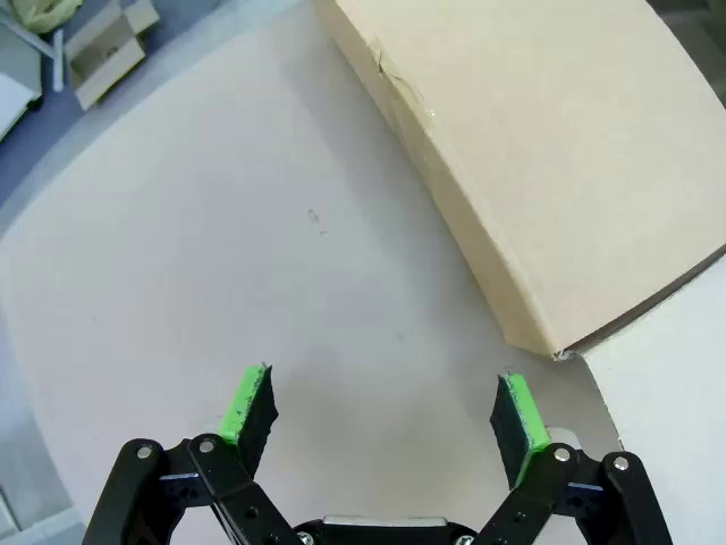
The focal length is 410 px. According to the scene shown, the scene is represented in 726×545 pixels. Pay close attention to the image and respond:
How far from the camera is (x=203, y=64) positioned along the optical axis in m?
0.282

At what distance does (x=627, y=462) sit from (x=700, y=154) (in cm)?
12.5

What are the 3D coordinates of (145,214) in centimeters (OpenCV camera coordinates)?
(-16.2, -4.8, 27.5)

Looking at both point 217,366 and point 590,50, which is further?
point 217,366

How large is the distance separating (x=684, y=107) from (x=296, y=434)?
0.894ft

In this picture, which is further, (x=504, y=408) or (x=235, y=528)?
(x=504, y=408)

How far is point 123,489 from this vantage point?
0.074 meters

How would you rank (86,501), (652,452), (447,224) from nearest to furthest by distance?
(652,452)
(447,224)
(86,501)

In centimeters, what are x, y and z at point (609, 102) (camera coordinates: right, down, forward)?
(9.5, -6.7, 12.8)

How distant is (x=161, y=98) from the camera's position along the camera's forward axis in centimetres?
28.5

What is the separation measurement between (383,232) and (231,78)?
0.554ft

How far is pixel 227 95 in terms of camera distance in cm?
27.5

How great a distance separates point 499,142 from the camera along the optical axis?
13.4cm

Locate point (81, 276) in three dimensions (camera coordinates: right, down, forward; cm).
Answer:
(-22.9, -0.2, 28.1)

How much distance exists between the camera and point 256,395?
12.3 cm

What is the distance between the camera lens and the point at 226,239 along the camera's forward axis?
26.3 centimetres

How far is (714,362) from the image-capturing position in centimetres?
11.2

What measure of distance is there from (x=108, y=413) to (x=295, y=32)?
1.074 ft

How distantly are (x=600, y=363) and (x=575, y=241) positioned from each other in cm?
4.2

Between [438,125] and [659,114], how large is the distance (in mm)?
93

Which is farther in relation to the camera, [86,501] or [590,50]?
[86,501]

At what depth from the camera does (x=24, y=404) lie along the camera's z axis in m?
0.280

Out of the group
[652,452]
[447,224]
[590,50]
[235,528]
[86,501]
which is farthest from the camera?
[86,501]
